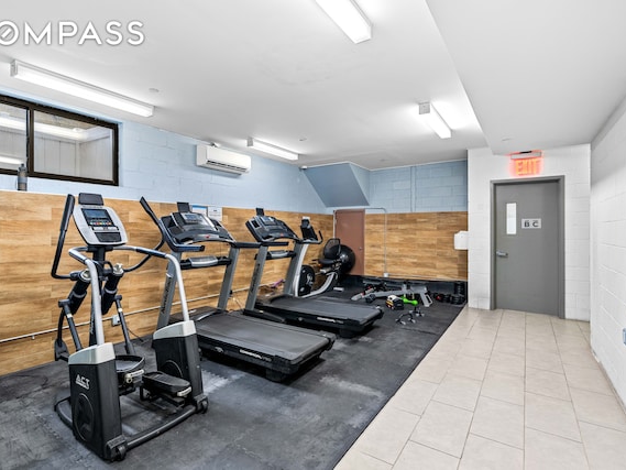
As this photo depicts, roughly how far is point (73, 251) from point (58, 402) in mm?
1179

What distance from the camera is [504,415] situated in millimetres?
2788

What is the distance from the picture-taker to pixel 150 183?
4.88 meters

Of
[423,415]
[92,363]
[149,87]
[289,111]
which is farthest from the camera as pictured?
[289,111]

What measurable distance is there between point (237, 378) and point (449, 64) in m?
3.44

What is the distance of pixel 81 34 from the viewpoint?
267 cm

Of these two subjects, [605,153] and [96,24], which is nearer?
[96,24]

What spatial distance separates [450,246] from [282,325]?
441 centimetres

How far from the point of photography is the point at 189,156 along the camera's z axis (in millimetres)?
5452

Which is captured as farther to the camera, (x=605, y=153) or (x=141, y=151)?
(x=141, y=151)

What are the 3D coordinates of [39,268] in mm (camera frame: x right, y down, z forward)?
(-2841, 342, 3619)

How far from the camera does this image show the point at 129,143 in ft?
15.2

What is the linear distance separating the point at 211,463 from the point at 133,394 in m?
1.24

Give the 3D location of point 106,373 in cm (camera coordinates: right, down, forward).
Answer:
(-130, 87, 221)

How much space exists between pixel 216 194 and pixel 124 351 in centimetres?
278

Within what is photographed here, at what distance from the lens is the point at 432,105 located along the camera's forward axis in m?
4.17

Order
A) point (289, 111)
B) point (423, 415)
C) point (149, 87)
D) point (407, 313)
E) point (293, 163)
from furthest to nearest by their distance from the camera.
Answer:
point (293, 163)
point (407, 313)
point (289, 111)
point (149, 87)
point (423, 415)

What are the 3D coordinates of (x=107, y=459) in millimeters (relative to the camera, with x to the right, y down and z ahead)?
(-1270, 1384, 2171)

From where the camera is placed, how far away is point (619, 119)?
10.9 ft

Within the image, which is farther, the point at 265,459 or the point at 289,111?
the point at 289,111

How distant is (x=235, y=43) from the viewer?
2824mm

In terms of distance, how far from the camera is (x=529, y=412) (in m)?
2.84

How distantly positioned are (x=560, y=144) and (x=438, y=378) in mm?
3857
